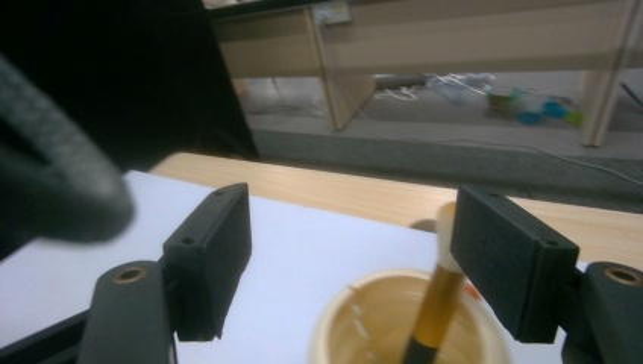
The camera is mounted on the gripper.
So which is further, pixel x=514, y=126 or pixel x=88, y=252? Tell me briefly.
Looks like pixel x=514, y=126.
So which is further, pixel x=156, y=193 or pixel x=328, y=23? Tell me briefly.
Looks like pixel x=328, y=23.
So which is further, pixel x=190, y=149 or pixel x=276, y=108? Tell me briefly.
Looks like pixel x=276, y=108.
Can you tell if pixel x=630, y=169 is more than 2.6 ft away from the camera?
yes
